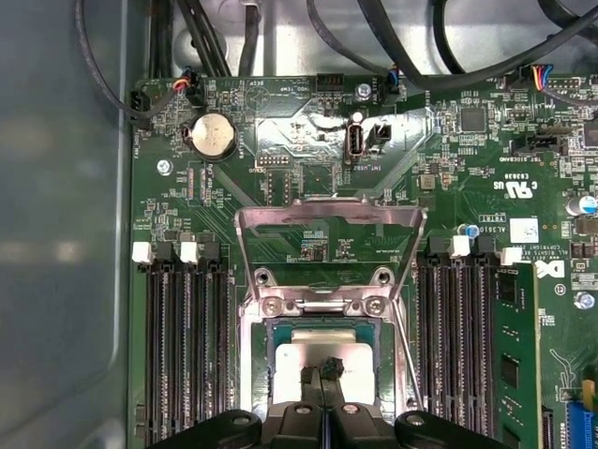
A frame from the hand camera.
Q: Report the point-to-point distance between the spot at (x=485, y=126) and the cpu at (x=291, y=359).
A: 144 mm
Q: Work out how far the spot at (x=210, y=64) is from the spot at (x=178, y=190).
A: 69 mm
Q: So how far is the spot at (x=511, y=83) from the spot at (x=250, y=210)?
A: 147 mm
